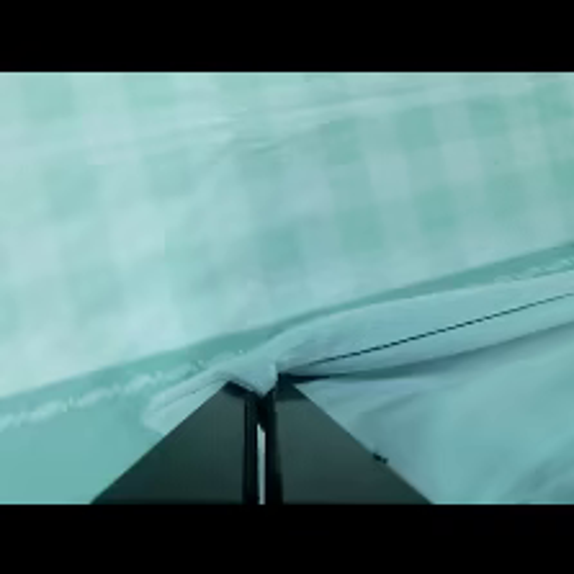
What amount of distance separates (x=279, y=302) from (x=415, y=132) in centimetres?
20.4

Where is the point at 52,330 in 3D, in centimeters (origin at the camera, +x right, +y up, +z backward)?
(-17.7, -3.3, -46.1)

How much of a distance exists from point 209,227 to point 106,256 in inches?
3.35

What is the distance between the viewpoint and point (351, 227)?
54.2 cm

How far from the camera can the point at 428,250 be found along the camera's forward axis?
562 mm

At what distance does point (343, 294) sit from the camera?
1.751ft

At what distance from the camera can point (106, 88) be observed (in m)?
0.494

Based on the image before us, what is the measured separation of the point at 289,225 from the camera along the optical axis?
1.723 ft

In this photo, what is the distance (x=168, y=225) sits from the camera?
0.495 metres

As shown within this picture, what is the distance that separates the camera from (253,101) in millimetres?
528

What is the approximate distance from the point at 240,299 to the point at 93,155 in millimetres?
163

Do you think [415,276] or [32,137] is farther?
[415,276]

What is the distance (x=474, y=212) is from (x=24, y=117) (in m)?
0.395

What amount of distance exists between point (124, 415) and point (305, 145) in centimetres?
27.0

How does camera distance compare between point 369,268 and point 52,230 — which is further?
point 369,268

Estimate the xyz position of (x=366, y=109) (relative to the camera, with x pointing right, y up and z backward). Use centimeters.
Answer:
(7.1, 15.9, -55.8)

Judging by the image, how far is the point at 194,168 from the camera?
1.661 feet

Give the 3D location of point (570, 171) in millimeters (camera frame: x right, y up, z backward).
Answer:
(276, 113, -614)

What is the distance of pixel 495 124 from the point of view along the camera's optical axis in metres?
0.595

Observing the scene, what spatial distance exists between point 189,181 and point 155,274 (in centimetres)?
8.1

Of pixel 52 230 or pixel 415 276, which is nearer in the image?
pixel 52 230
